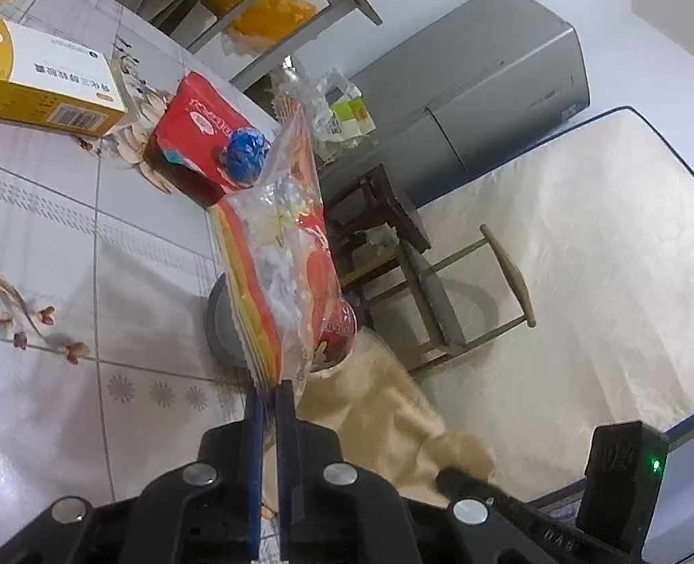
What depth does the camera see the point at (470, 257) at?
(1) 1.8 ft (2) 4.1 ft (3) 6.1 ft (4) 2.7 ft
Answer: (3)
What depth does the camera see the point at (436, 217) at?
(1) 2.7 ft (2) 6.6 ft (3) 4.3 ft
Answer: (2)
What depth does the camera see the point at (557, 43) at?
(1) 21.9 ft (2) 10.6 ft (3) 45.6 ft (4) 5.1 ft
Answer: (4)
